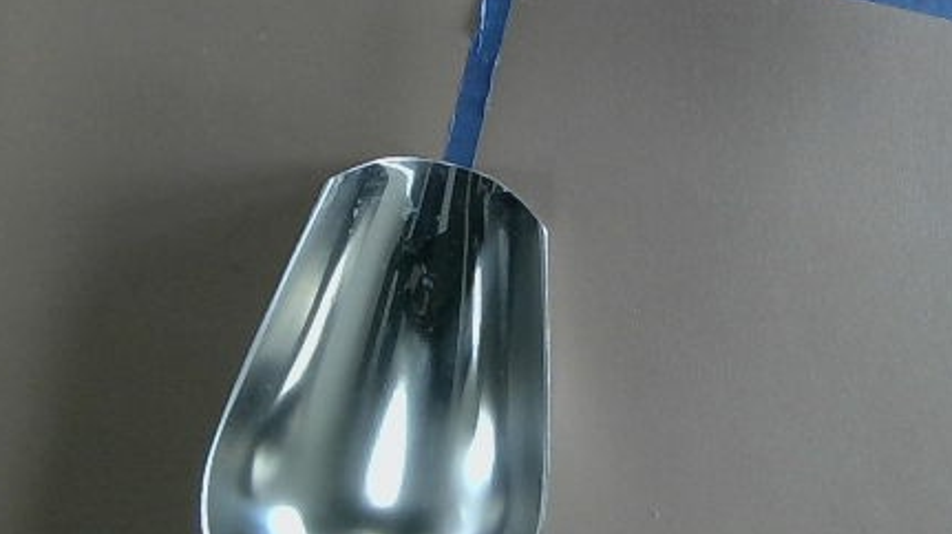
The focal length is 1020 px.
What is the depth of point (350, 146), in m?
0.33
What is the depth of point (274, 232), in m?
0.33
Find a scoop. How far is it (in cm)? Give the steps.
Pixel: (378, 464)
Opposite edges: (226, 410), (546, 410)
Apparent size = 546 - 226 = 320 px
True size ≈ 9.6 cm
Depth = focal length * true size / apparent size = 1020 * 9.6 / 320 = 30.6 cm
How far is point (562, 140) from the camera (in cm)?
33.4
